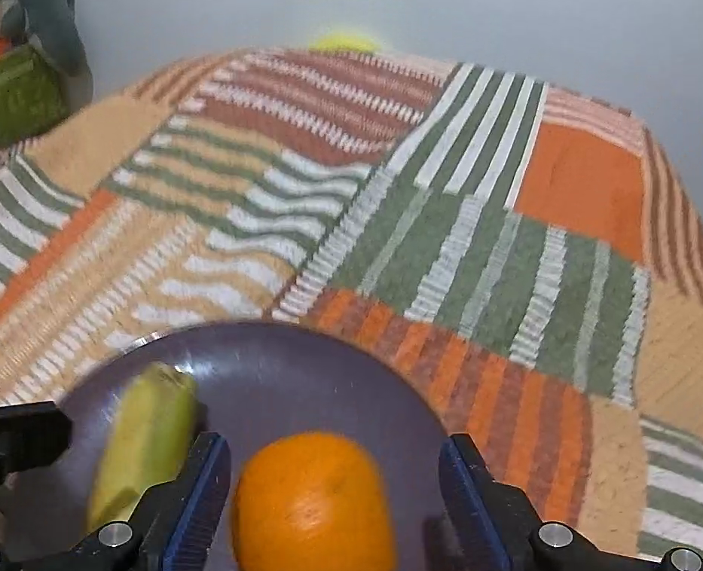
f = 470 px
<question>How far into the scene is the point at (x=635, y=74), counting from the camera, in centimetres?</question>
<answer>approximately 91.4 centimeters</answer>
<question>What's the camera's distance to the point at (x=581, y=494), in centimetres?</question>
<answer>approximately 17.7 centimeters</answer>
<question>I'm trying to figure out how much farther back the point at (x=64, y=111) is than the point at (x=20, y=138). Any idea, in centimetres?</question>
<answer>approximately 17.8 centimeters</answer>
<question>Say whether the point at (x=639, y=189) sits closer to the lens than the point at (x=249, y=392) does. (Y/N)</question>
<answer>N</answer>
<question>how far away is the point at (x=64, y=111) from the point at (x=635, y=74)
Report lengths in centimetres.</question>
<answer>approximately 172.9 centimeters</answer>
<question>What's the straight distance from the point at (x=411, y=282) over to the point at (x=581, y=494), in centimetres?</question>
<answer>approximately 15.3 centimeters</answer>
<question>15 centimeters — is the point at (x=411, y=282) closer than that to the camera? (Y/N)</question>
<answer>N</answer>
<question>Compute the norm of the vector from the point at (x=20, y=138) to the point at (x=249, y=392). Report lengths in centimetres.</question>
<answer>approximately 145.0 centimeters</answer>
